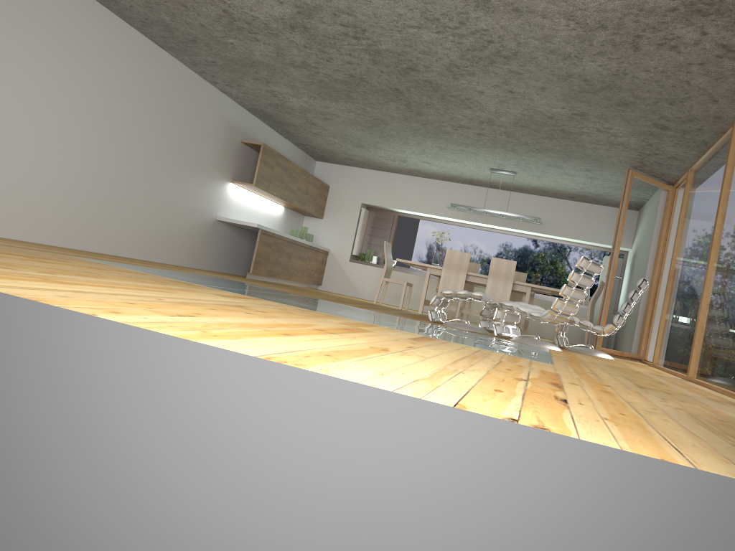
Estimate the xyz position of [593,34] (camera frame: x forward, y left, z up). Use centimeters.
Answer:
(479, -170, 167)

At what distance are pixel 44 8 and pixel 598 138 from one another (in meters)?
5.85

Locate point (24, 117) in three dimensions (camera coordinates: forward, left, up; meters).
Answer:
(5.71, 3.08, 1.25)

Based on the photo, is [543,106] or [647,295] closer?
[543,106]

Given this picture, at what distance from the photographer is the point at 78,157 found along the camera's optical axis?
6.43m

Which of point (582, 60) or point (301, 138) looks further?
point (301, 138)

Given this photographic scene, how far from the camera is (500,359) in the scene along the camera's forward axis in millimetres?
3434

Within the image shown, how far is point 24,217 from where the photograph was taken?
5.91 metres

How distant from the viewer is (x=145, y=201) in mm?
7586

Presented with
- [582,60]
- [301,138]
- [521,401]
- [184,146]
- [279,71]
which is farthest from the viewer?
[301,138]

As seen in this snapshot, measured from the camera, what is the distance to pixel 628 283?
27.3 feet

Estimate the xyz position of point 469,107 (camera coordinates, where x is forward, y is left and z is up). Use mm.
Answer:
(7156, -1142, 1678)

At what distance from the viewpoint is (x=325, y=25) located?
5691mm

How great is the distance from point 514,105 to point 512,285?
9.83 feet

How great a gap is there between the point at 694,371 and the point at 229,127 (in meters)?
6.63

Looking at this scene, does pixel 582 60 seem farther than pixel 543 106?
No

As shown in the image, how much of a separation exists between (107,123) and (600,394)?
5872 millimetres

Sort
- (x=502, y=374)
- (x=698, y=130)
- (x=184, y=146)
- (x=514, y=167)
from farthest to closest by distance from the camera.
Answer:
1. (x=514, y=167)
2. (x=184, y=146)
3. (x=698, y=130)
4. (x=502, y=374)

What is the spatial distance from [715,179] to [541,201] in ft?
16.2

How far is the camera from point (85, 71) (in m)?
6.31

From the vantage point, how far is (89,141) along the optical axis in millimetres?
6530

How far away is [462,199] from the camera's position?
1165 centimetres

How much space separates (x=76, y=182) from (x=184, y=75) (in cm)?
215
